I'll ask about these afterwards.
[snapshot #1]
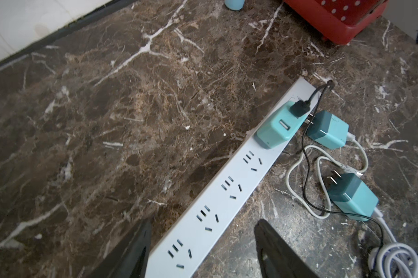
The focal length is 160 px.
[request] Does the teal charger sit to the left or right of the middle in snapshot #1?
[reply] right
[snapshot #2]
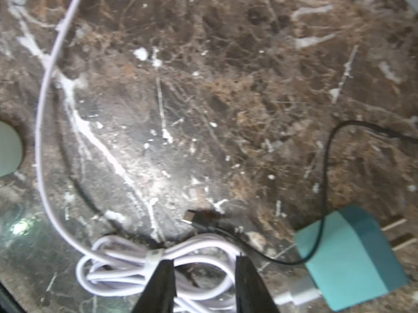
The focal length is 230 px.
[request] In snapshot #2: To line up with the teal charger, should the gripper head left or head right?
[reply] right
